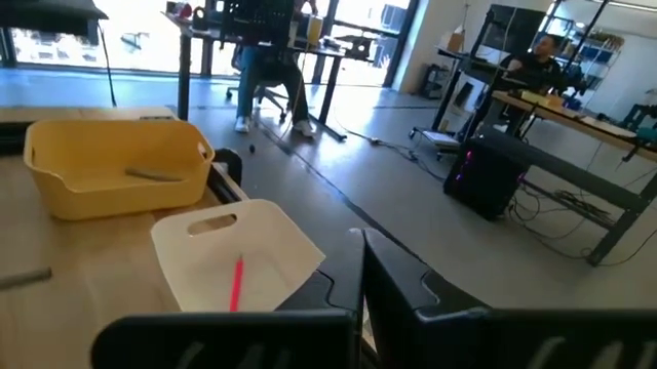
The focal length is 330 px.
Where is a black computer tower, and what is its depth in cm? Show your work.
Location: (485, 178)
Edge pixels: (454, 164), (513, 195)
Apparent size = √((513 - 454)² + (195 - 164)²) = 67 px
Physical size ≈ 50.4 cm
Distance = focal length × physical size / apparent size = 330 × 50.4 / 67 = 248.2 cm
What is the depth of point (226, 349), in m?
0.036
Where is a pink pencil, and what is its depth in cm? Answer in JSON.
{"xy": [236, 292], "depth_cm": 36.8}
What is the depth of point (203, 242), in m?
0.370
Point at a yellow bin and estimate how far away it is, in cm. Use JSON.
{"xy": [115, 167], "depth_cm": 49.8}
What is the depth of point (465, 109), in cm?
446.9
